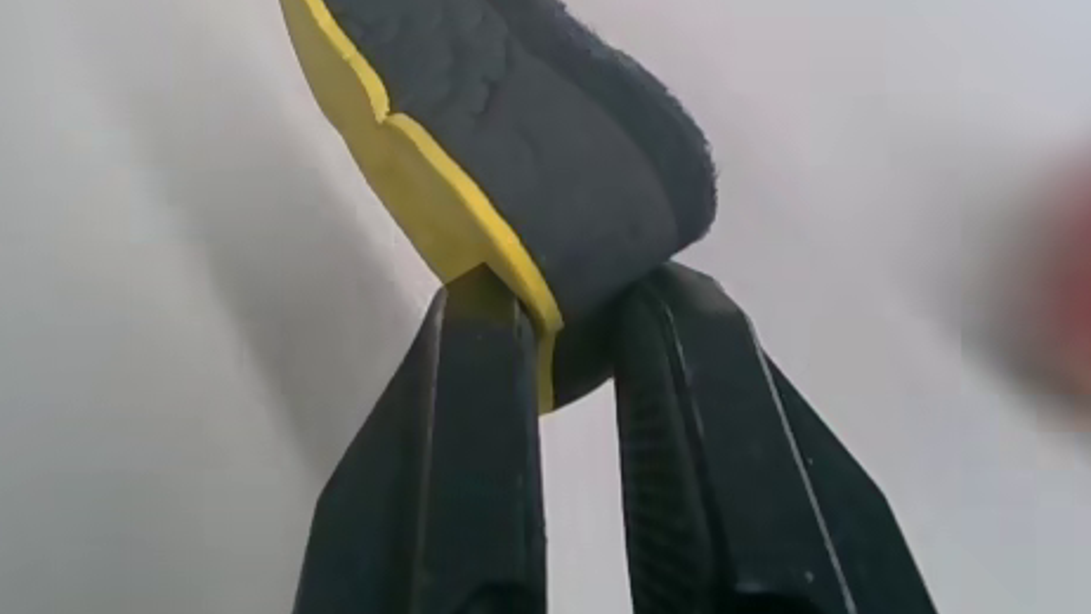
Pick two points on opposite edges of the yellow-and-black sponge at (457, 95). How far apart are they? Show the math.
Physical size ≈ 3.1 cm
Edge pixels: (364, 174), (563, 8)
Apparent size = √((563 - 364)² + (174 - 8)²) = 259 px
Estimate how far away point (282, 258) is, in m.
0.193
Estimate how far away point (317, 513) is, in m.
0.065
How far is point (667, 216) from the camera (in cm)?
9.1
